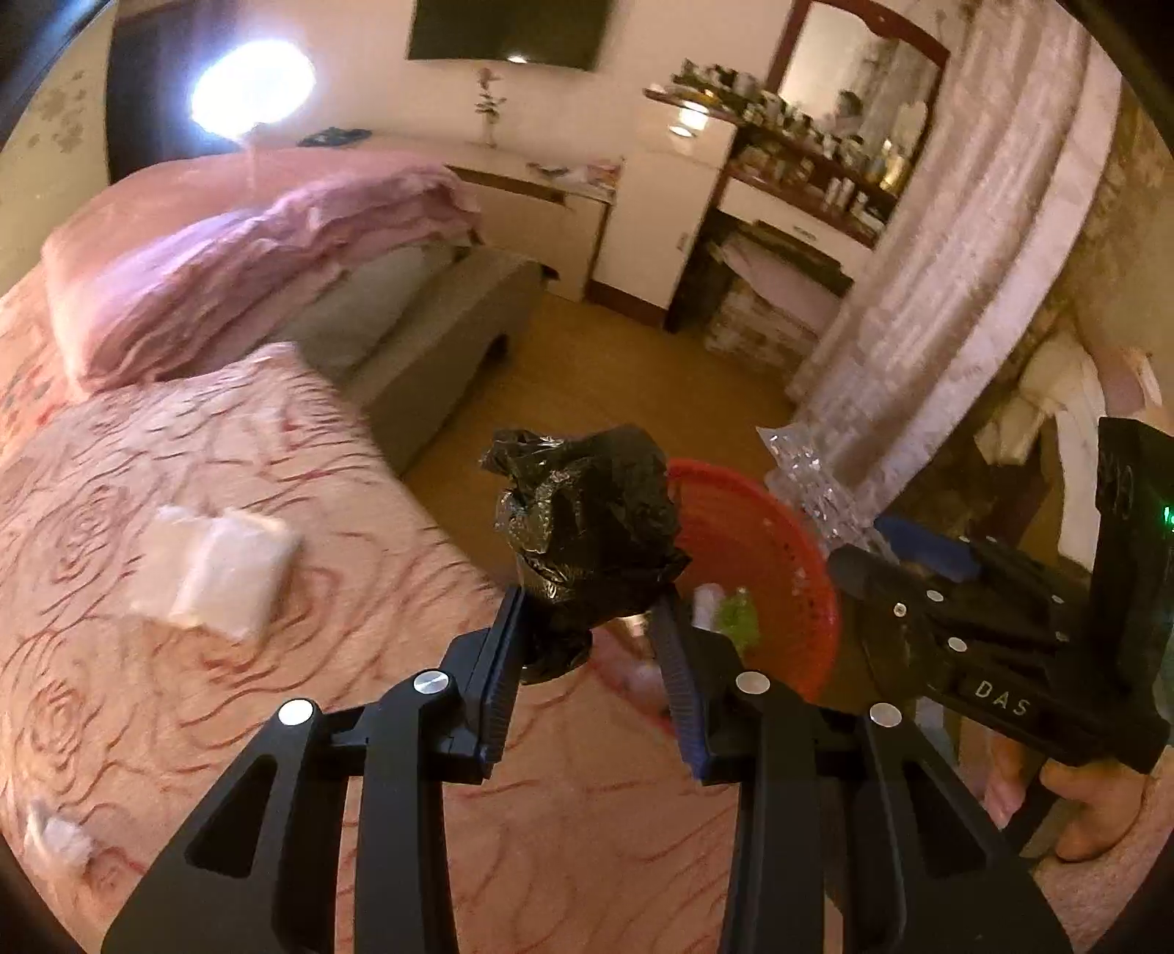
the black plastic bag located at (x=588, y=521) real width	40 millimetres.
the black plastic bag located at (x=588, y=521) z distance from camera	101 millimetres.
